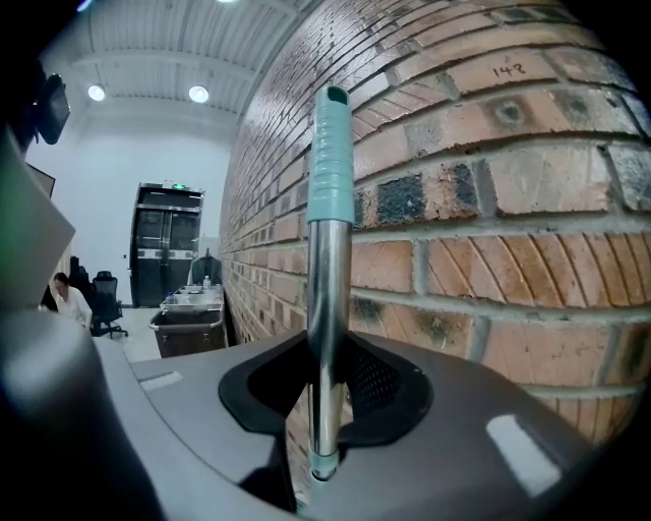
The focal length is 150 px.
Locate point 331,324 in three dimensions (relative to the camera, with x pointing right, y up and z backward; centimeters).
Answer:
(0.3, -3.8, -8.5)

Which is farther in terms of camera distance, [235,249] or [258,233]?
[235,249]

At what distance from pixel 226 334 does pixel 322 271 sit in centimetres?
98.4

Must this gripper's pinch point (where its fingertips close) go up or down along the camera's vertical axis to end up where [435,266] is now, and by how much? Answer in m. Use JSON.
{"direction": "up", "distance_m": 0.047}

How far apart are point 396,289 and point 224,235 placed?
6.924 ft

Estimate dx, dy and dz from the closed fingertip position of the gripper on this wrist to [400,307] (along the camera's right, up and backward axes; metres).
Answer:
(0.076, 0.007, -0.024)

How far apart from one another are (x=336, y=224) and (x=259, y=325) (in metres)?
0.514

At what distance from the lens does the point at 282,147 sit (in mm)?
365

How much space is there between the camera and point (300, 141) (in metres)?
0.284

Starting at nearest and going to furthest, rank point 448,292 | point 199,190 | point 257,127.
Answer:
point 448,292 → point 257,127 → point 199,190

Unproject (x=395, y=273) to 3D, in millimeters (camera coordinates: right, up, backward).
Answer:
(65, -14, -136)

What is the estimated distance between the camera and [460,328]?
9.0cm

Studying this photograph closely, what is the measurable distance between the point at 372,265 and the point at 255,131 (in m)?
1.110

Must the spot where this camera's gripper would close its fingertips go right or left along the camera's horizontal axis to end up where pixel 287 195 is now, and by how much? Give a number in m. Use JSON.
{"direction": "left", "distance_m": 0.078}

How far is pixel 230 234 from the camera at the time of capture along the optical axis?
3.778 feet

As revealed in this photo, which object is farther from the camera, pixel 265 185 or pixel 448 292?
pixel 265 185

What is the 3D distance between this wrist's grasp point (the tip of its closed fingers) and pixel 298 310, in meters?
0.174

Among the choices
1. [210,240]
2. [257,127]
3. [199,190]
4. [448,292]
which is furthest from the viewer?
[199,190]

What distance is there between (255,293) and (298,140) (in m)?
0.472

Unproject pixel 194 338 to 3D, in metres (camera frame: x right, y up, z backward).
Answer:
(-0.679, -0.413, -0.592)

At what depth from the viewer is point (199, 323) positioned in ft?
2.565

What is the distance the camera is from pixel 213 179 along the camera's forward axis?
3.506 m

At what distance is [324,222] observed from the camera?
8.1 centimetres

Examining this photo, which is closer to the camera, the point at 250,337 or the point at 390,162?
the point at 390,162

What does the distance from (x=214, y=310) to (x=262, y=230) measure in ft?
2.737

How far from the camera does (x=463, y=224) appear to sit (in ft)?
0.300

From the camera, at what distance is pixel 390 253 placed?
0.460 ft
